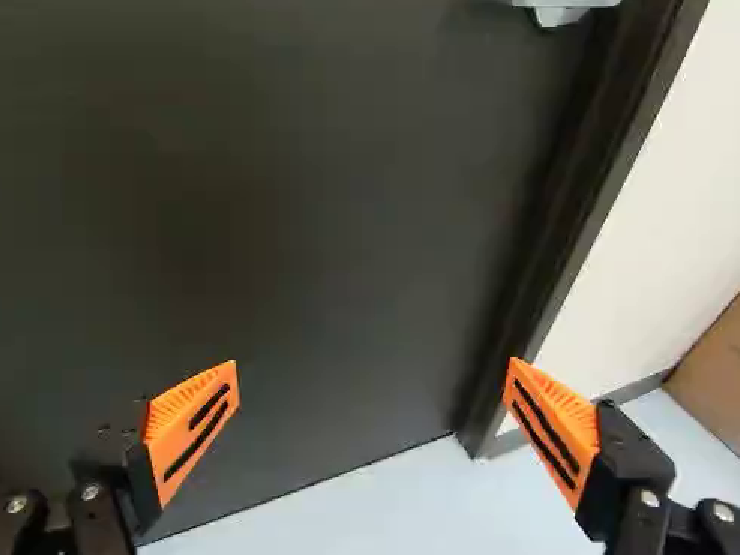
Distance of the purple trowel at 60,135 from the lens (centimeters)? The camera can't see the purple trowel from here.
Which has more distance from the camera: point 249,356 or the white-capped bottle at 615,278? I'd need a view that shows the white-capped bottle, and this one doesn't.
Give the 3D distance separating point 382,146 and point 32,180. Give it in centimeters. Approximately 34.3 cm.
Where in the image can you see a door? 216,168
